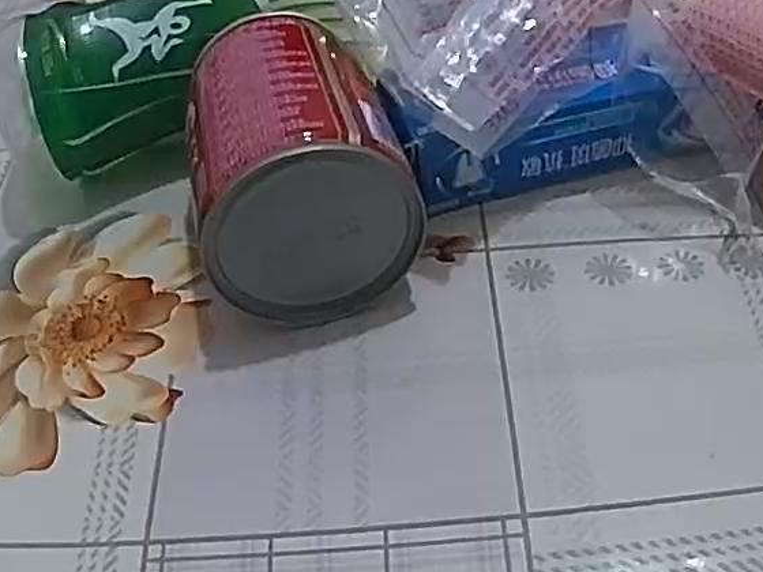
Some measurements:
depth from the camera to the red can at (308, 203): 22.0 centimetres
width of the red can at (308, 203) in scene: 5.7 centimetres
